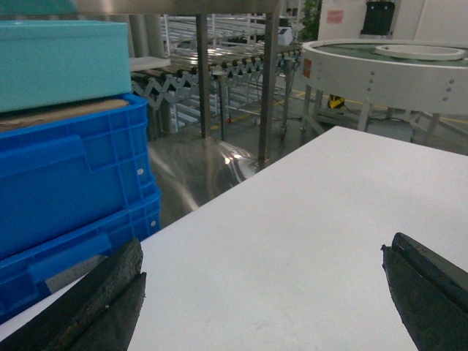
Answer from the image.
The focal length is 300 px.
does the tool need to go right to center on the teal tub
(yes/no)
no
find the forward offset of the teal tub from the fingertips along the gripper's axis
approximately 0.355 m
